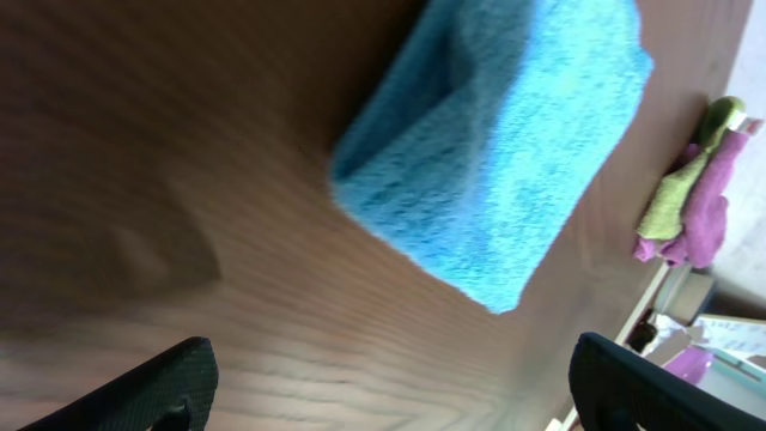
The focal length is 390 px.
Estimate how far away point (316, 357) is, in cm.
16.5
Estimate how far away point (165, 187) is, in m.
0.093
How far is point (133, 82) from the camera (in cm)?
7.9
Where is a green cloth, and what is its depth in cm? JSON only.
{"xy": [661, 226], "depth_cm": 50.8}
